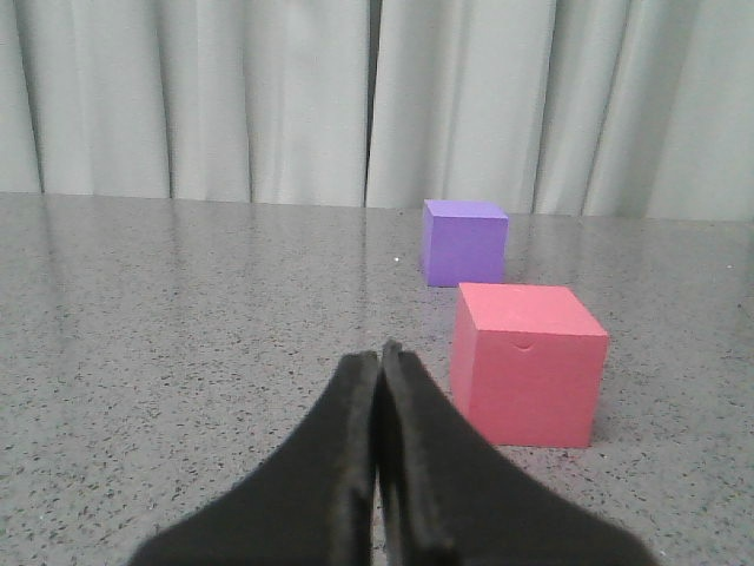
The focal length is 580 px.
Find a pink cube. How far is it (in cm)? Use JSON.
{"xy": [530, 347], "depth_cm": 26.1}
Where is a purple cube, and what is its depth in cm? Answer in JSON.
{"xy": [464, 230], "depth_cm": 45.9}
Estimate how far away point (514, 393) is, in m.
0.27
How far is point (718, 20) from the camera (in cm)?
68.4
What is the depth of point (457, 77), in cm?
69.3
